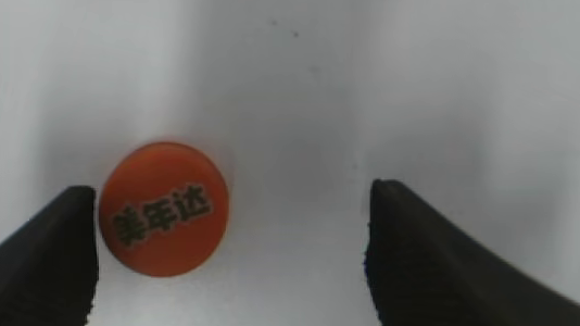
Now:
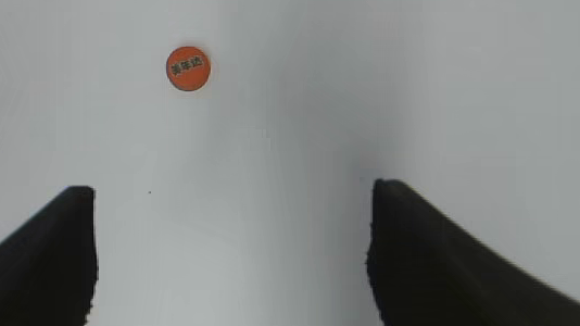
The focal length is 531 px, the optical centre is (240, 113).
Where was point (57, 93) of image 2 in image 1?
out of view
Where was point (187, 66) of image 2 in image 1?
[157, 216]
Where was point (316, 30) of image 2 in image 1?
[547, 77]
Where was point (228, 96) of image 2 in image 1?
[281, 271]
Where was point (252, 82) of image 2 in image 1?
[350, 231]
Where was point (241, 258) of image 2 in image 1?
out of view
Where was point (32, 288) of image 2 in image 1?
on the gripper
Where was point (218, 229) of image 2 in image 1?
out of view
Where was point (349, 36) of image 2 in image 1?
out of view
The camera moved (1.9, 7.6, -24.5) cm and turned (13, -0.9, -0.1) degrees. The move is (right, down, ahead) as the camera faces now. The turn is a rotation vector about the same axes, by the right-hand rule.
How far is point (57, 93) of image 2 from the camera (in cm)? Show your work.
Match in image 1: out of view, so can't triangulate
Estimated depth: about 36.0 cm
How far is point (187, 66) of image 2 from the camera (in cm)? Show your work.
Match in image 1: (157, 216)
Lens distortion: small
Corrected for the turn = (157, 216) rotated by (-13, 0.9, 0.1) degrees = (159, 349)
Shift in y = 349 - 66 = 283 px
Pixels from centre = 349 - 113 = 236 px
Depth = (focal length * move down - pixels from centre * move ahead) / shift = (531 * 7.6 - 236 * (-24.5)) / 283 = (4035.6 - (-5782)) / 283 = 9817.6 / 283 = 34.7 cm
